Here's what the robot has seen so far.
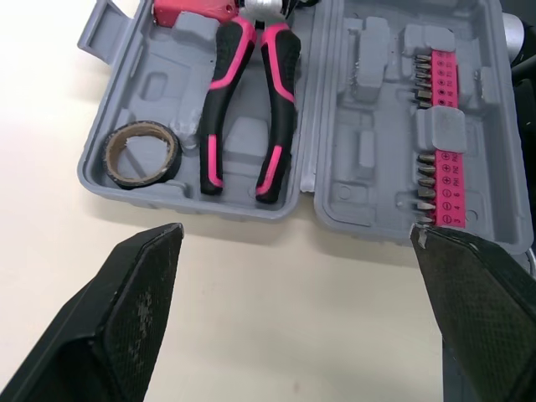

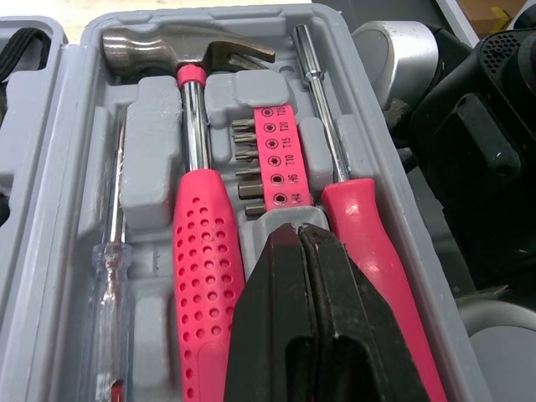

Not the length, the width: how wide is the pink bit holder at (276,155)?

1.5 centimeters.

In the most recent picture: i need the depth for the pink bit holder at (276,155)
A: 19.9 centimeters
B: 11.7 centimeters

B

